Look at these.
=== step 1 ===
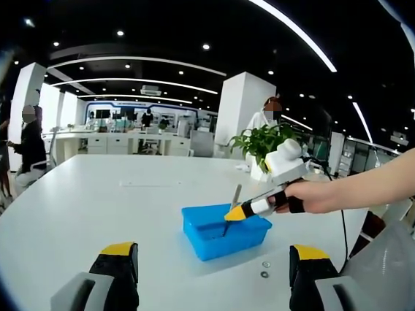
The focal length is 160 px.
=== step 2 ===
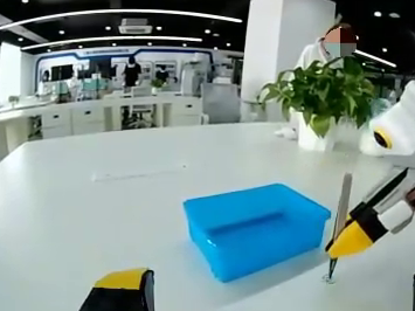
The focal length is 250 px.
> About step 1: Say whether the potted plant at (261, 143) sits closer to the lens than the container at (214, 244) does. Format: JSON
{"result": false}
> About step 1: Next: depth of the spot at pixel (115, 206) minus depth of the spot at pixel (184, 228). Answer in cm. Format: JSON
{"result_cm": 5.5}
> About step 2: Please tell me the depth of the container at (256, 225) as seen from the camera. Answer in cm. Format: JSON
{"result_cm": 36.5}
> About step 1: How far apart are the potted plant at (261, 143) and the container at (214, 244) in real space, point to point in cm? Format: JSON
{"result_cm": 61.9}
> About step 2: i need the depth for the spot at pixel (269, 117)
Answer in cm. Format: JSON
{"result_cm": 265.0}
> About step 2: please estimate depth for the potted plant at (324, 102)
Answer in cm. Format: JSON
{"result_cm": 67.2}
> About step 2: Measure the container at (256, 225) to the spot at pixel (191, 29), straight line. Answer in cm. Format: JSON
{"result_cm": 522.5}
